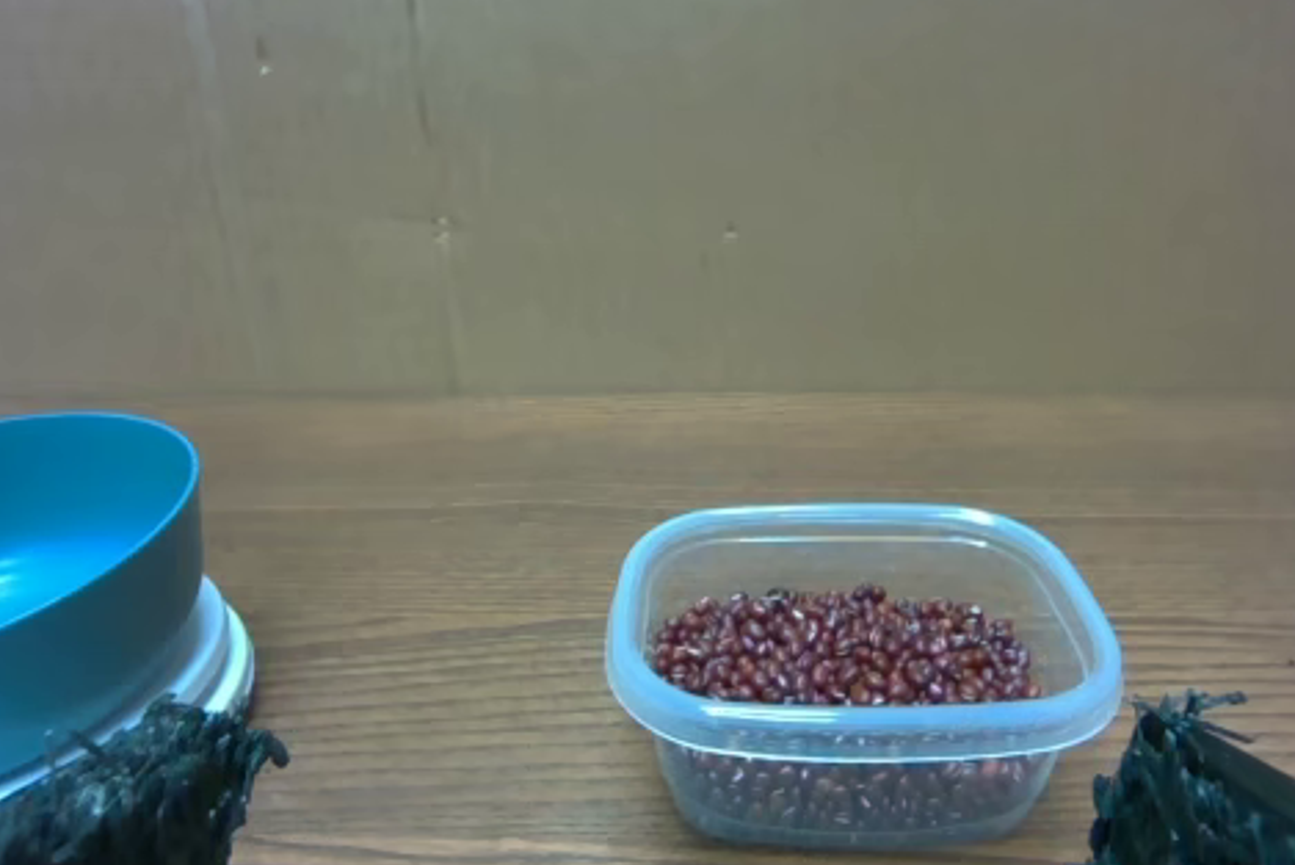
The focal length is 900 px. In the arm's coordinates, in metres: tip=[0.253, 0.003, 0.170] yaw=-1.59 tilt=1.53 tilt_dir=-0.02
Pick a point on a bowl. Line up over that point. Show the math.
Bowl: pixel (6, 529)
Going straight down, the gripper lands: below the image
Error right in the image ≈ -0.285 m
Error up in the image ≈ 0.238 m
Image right, in the arm's axes = (cos(yaw), sin(yaw)) = (cos(-1.59), sin(-1.59)) = (-0.019, -1.000)
Image up, in the arm's axes = (-sin(yaw), cos(yaw)) = (1.000, -0.019)
Move = error right × image right + error up × image up = -0.285 × (-0.019, -1.000) + 0.238 × (1.000, -0.019) = (0.243, 0.280) m
Goal = tip + move = (0.253, 0.003) + (0.243, 0.280) = (0.496, 0.283) m
Distance to move = √(0.243² + 0.280²) = 0.371 m
Lined up already (within 0.02 m)? 0.371 ≥ 0.02, so no
